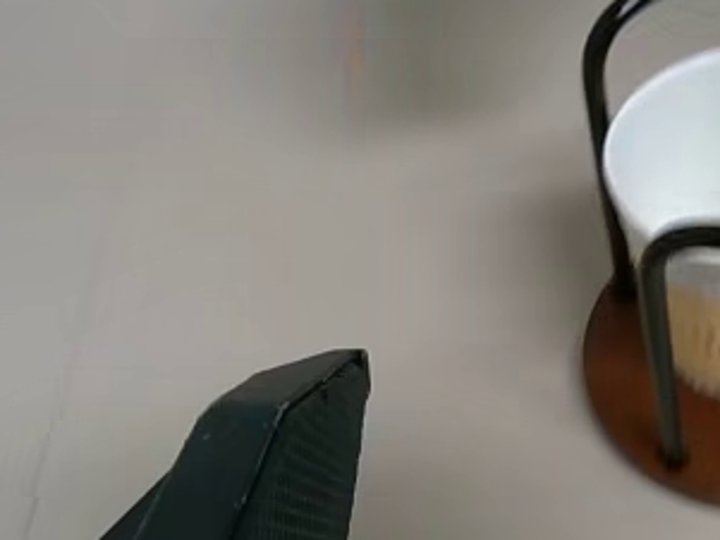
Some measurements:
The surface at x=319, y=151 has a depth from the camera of 15.8 in.
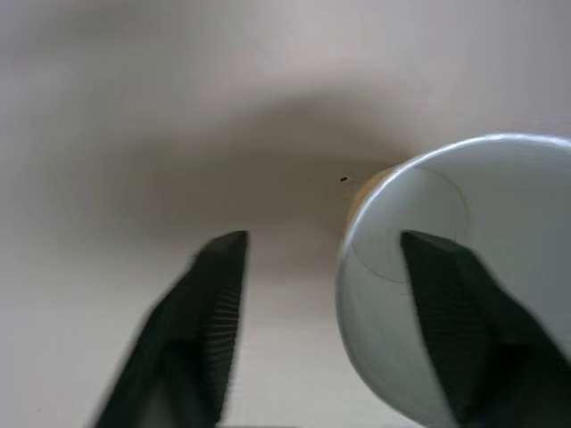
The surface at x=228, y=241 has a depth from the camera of 3.6 in.
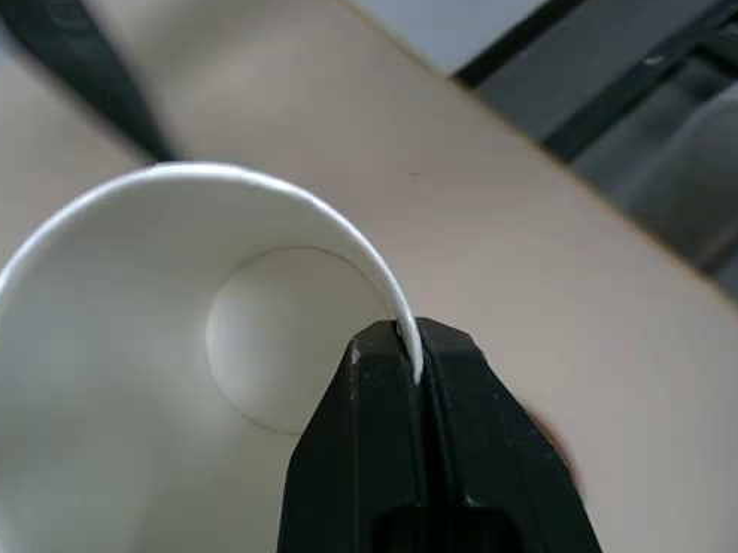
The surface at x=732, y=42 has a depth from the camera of 40.3 in.
